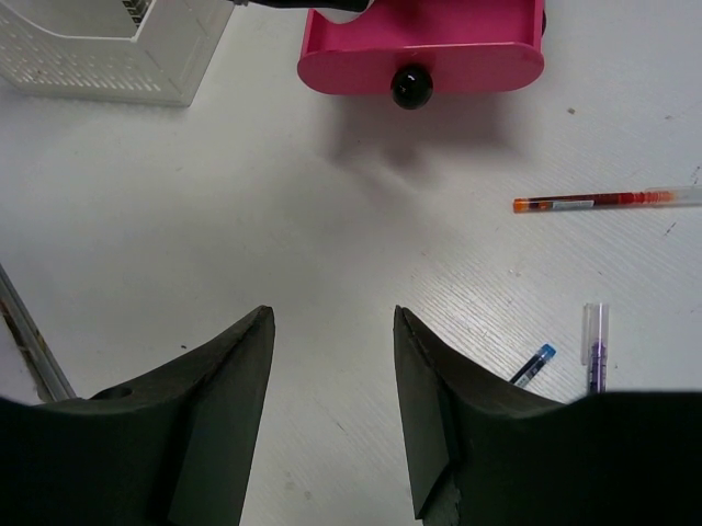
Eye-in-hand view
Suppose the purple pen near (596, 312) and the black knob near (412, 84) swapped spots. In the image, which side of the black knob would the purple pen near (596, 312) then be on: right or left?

left

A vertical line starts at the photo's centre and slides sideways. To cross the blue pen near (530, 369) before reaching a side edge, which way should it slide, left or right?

right

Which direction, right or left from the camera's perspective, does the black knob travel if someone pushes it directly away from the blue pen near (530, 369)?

left

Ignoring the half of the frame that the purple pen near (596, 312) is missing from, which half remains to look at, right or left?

right

